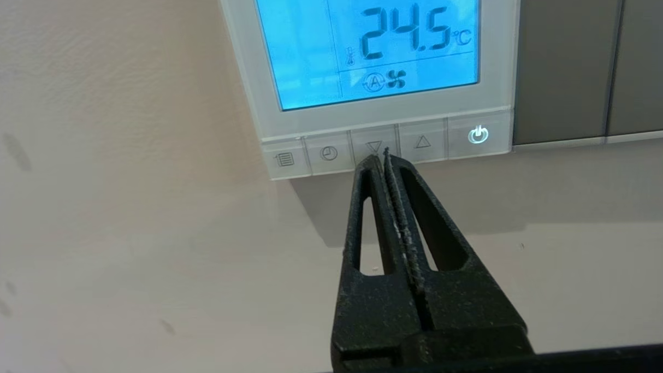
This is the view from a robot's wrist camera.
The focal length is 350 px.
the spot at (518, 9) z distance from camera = 9.7 cm.
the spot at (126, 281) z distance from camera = 18.0 cm.
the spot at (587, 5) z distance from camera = 9.6 cm.
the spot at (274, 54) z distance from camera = 10.8 cm.
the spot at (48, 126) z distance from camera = 14.3 cm.
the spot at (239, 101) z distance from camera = 13.1 cm.
